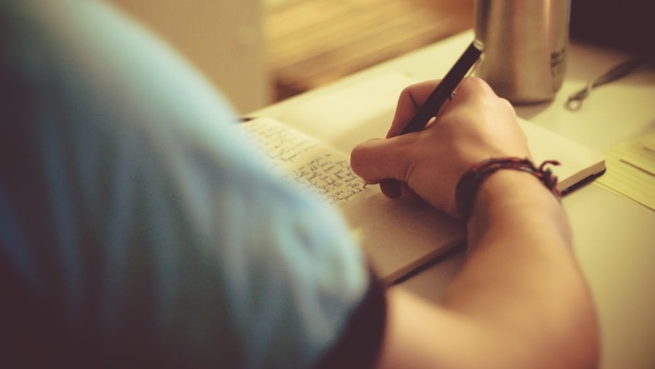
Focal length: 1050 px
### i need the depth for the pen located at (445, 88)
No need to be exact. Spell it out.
seventy centimetres

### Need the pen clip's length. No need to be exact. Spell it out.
four centimetres

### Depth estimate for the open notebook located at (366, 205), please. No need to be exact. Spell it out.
sixty-eight centimetres

